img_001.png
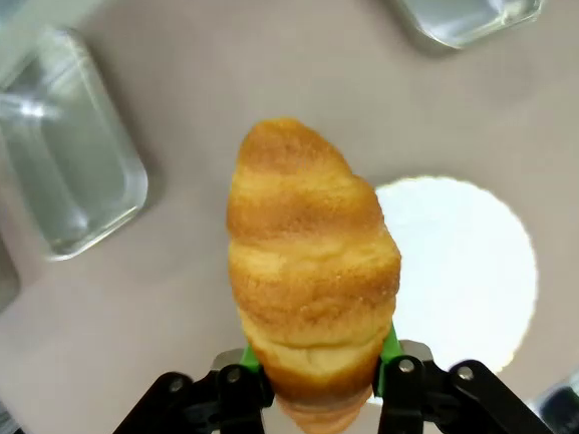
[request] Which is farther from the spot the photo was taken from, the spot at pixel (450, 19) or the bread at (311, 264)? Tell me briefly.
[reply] Farther: the spot at pixel (450, 19)
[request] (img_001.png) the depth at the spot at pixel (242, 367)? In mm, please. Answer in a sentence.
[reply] I'd estimate 105 mm.
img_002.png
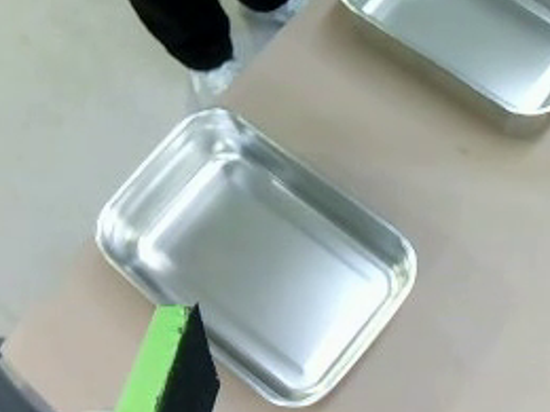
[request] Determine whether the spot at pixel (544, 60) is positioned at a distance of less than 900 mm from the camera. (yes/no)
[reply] yes
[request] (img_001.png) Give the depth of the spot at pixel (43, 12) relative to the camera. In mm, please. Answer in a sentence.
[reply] I'd estimate 291 mm.
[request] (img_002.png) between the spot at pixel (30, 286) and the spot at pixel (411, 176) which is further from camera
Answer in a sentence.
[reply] That would be the spot at pixel (30, 286).
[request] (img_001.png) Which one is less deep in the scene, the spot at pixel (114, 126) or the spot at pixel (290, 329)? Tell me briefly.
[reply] the spot at pixel (290, 329)
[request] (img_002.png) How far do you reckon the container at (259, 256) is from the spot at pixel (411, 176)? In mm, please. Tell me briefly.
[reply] About 120 mm apart.
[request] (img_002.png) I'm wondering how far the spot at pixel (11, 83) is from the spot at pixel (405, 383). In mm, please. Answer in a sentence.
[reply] It comes to 1449 mm.
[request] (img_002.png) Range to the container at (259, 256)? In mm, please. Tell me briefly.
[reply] Close to 527 mm.
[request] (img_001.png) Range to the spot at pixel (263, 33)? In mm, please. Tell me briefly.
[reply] Roughly 285 mm.
